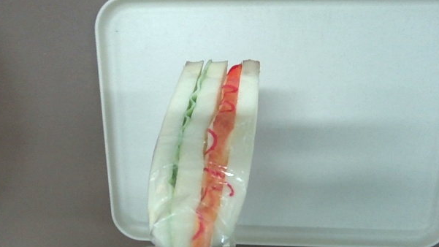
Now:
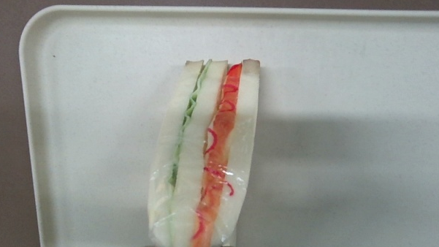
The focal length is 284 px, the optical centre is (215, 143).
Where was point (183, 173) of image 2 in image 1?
moved
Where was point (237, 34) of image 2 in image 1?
[245, 10]
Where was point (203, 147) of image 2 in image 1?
moved
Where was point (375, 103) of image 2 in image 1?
[339, 53]
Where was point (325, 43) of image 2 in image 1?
[304, 14]
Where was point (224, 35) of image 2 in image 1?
[236, 11]
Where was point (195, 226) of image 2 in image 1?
moved
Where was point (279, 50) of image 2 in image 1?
[273, 20]
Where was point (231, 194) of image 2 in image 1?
moved
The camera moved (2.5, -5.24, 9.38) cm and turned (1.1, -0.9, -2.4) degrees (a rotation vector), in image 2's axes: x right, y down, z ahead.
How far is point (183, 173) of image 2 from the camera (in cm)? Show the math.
Same point in image 1: it moved, so can't triangulate
Estimated depth ≈ 12.8 cm
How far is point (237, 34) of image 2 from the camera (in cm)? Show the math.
Same point in image 1: (245, 10)
Lens distortion: small
Corrected for the turn = (245, 10) rotated by (-1.1, 0.9, 2.4) degrees = (255, 18)
Shift in x = 255 − 237 = 18 px
Pixels from centre = 255 − 215 = 40 px
Depth = (focal length × move right − pixels from centre × move ahead) ÷ shift = (284 × 2.5 − 40 × 9.38) ÷ 18 = (710 − 375.2) ÷ 18 = 334.8 ÷ 18 = 18.6 cm
